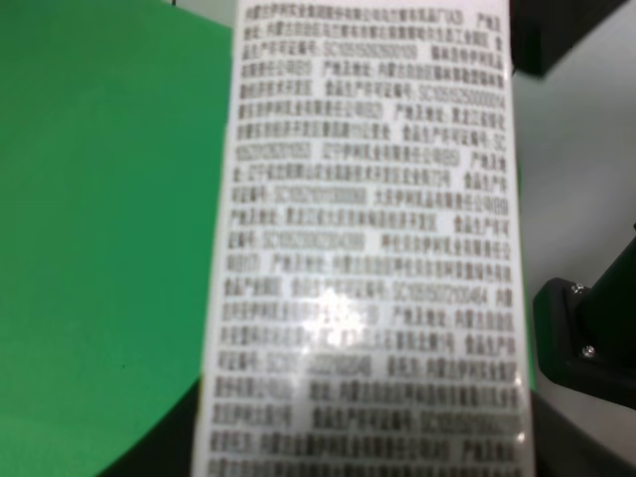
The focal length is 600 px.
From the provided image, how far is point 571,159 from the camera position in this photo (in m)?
0.511

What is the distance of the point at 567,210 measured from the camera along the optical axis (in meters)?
0.511

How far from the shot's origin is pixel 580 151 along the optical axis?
51.1 centimetres

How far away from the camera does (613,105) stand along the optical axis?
50.4 cm

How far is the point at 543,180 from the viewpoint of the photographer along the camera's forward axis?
1.679 feet

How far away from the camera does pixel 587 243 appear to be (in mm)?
507

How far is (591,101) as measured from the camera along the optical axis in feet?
1.653
